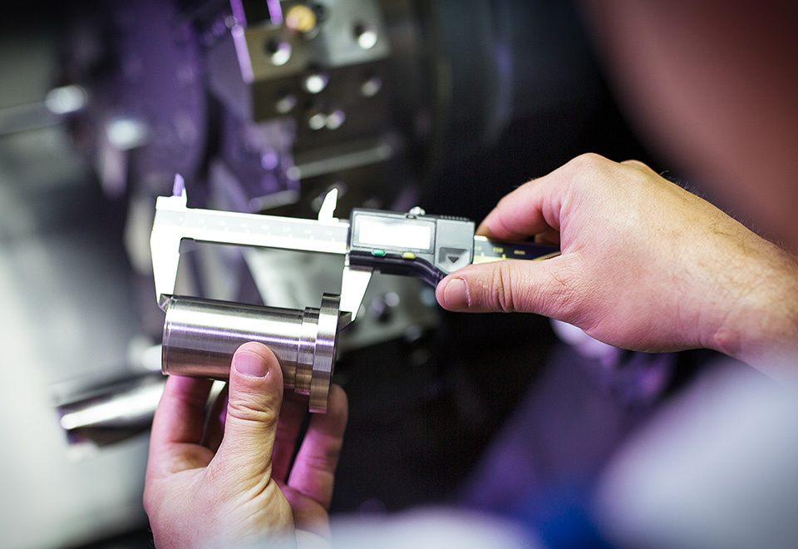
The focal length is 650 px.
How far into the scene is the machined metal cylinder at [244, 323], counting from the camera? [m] 0.348 metres
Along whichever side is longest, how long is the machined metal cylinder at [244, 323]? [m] 0.091 metres
